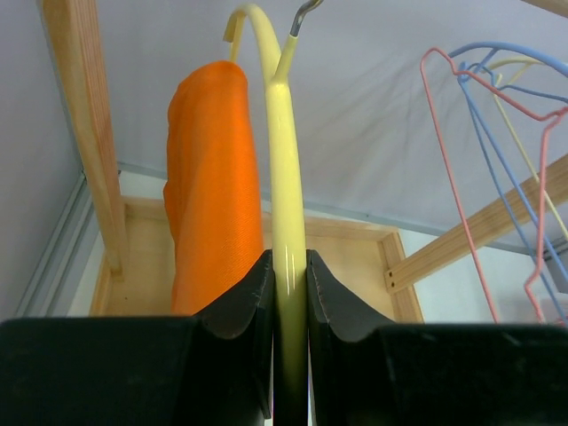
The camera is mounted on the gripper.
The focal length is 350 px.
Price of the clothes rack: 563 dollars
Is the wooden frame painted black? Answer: No, the frame is light, natural-looking wood.
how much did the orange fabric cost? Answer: Can't tell from the photo.
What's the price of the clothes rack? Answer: The clothes rack is priced at 563 dollars.
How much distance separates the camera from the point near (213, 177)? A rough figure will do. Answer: 241 millimeters.
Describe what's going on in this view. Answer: A black two-fingered gripper is at a yellow clothes hanger, with an orange piece of fabric hanging behind it. More hangers in pink, blue and yellow hang on the right near a wooden rail. A light wooden frame and a pale grey wall are in the background.
